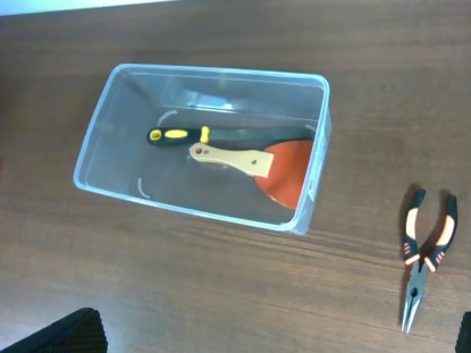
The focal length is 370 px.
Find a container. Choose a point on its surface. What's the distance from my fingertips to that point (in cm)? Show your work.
Where the fingertips would meet: pixel (279, 329), depth ≈ 9.5 cm
Container: pixel (156, 94), depth ≈ 57.0 cm
Forward = object depth - fingertip depth = 57.0 - 9.5 = 47.5 cm
Right of the fingertips ≈ -19.3 cm
Down from the fingertips ≈ -18.9 cm
Total distance = √(forward² + right² + down²) = √(47.5² + (-19.3)² + (-18.9)²) = 54.6 cm
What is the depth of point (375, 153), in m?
0.485
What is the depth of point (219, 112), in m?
0.568
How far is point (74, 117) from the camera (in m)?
0.655
